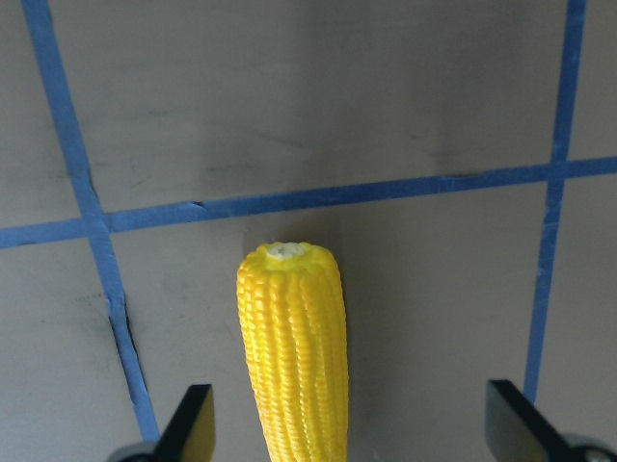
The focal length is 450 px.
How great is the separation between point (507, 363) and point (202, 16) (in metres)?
0.263

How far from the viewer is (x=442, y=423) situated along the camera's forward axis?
0.295 meters

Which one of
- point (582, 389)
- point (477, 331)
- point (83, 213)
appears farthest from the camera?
point (582, 389)

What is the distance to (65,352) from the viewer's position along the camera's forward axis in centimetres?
24.3

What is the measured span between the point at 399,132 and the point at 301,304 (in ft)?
0.323

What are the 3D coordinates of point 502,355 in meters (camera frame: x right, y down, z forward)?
(0.120, 0.079, 0.281)

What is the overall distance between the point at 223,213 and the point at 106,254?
0.063 metres

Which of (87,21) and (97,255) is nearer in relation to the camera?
(87,21)

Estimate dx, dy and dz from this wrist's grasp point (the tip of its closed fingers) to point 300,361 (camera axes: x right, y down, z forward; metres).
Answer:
(-0.018, 0.003, 0.048)

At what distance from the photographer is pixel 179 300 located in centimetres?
24.1

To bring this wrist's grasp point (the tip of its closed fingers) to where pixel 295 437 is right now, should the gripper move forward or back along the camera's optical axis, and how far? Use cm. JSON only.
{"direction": "forward", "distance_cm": 6.3}

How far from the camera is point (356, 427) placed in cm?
28.7

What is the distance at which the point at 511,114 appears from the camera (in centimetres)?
22.7

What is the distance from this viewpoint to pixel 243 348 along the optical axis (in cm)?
25.7

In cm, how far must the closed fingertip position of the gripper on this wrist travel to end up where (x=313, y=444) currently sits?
8.5

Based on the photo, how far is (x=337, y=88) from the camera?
0.212 metres

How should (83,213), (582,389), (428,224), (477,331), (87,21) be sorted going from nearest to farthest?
(87,21) → (83,213) → (428,224) → (477,331) → (582,389)

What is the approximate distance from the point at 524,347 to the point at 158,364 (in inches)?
8.78

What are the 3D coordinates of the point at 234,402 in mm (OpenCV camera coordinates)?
(-47, 105, 269)

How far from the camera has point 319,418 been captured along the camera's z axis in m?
0.223

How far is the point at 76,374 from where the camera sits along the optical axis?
0.817 ft

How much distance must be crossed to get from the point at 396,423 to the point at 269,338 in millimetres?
137

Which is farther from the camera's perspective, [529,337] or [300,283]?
[529,337]

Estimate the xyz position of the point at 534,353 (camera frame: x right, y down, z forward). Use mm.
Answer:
(141, 79, 283)

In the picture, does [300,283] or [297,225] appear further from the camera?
[297,225]

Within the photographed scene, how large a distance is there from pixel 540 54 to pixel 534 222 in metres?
0.089

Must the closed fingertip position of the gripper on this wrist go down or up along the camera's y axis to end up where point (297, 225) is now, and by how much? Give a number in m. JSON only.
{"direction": "up", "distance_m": 0.061}
